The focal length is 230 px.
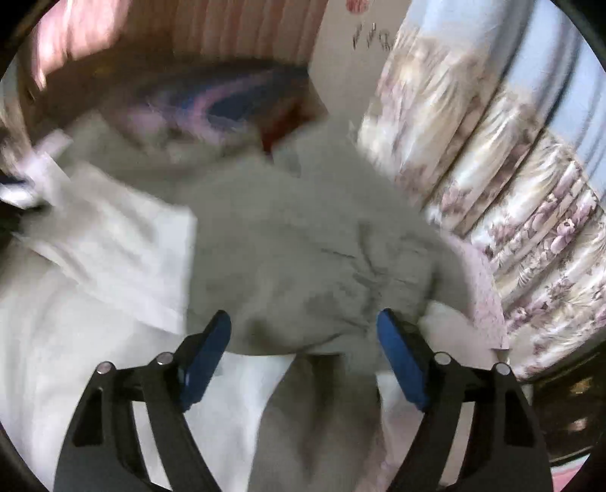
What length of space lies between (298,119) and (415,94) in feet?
8.091

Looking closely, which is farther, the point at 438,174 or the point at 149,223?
the point at 438,174

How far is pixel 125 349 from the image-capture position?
0.127 metres

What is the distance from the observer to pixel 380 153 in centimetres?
27.6

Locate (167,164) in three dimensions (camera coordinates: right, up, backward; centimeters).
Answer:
(-17.9, 11.1, -24.8)

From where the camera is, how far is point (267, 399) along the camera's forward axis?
13.4 centimetres

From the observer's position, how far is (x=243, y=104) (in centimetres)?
101.4

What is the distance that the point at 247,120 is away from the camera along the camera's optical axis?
0.986 m

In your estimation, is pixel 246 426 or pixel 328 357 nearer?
pixel 246 426

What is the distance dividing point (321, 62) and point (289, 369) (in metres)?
2.513

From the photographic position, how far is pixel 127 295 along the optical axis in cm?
15.3

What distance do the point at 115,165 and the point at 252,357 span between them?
31.2cm

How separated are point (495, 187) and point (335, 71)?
89.96 inches

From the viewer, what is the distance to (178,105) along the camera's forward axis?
2.981 ft

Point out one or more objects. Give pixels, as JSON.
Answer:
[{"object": "bunched grey mound", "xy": [311, 257]}, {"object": "flowered curtain", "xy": [504, 197]}]

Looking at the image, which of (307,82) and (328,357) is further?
(307,82)

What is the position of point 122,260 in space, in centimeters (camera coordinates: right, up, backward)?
(-17.3, -1.0, -16.9)

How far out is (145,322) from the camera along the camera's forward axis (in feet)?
0.481
